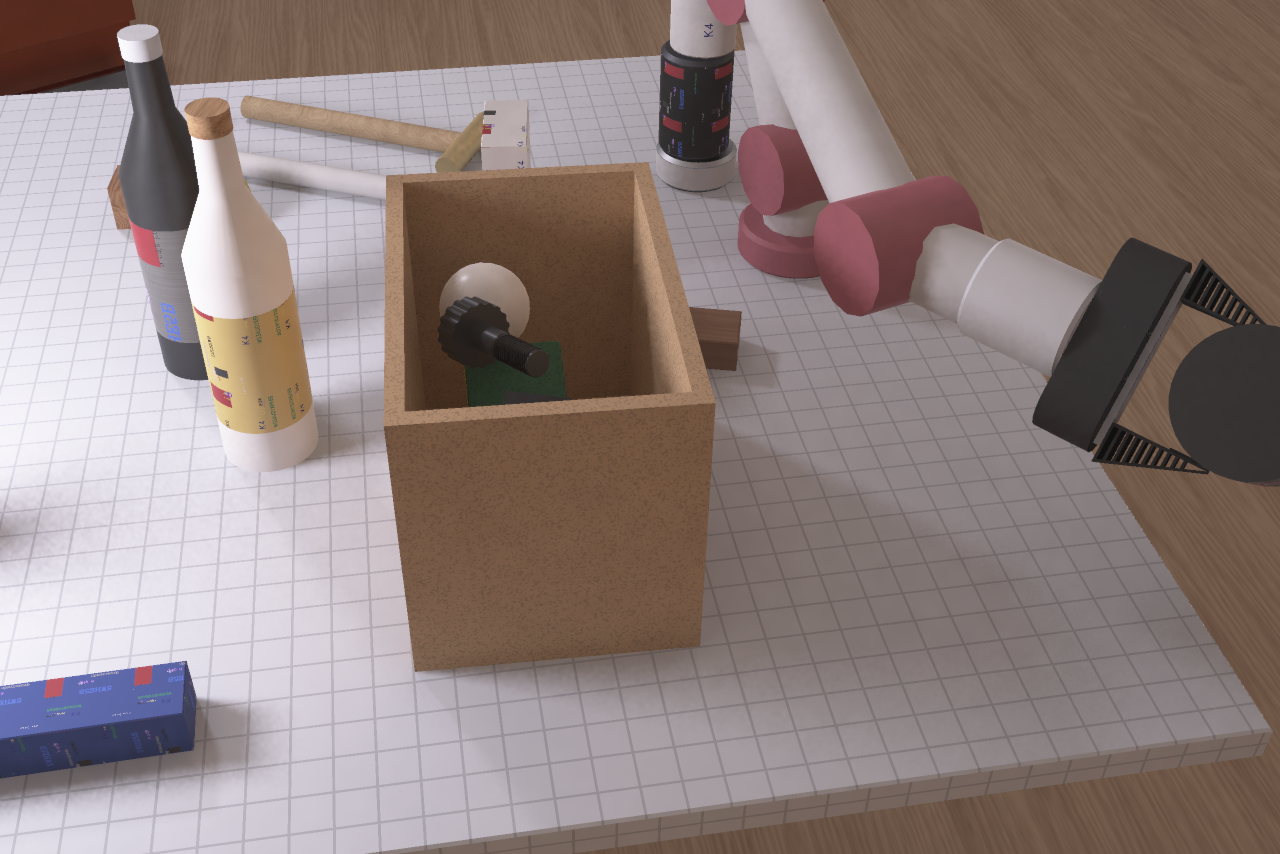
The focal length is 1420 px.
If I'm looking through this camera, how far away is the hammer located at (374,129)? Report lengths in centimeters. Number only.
155.1

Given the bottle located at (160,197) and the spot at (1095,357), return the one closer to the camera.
spot at (1095,357)

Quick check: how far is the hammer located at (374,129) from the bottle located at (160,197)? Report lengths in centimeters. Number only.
46.4

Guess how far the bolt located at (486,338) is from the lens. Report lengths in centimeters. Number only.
97.9

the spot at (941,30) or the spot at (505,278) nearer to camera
spot at (505,278)

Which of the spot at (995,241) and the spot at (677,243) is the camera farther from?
spot at (677,243)

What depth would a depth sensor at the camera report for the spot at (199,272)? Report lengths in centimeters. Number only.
102.8

